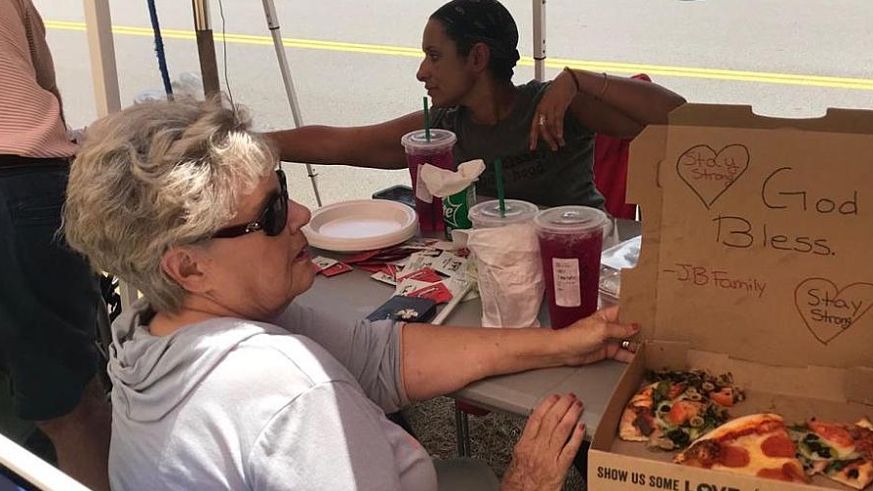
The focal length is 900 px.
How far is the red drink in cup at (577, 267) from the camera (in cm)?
172.3
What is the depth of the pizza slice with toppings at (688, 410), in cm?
145.9
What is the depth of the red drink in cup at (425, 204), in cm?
236.5
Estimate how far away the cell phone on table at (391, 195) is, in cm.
262.1
